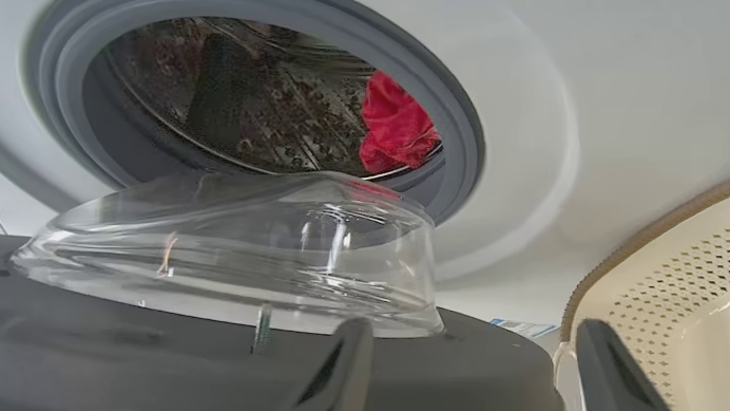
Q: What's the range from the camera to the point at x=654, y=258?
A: 47.1cm
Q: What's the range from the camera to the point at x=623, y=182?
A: 40.4cm
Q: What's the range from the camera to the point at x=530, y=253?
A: 52.1cm
